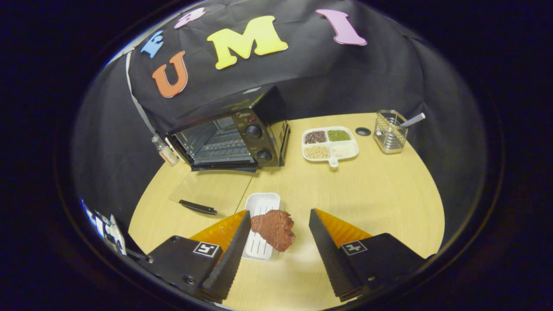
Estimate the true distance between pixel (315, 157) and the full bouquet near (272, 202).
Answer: Not in this picture
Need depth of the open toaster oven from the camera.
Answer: 519 mm
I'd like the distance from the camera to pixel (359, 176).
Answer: 296 mm
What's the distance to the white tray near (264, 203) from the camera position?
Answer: 289 mm
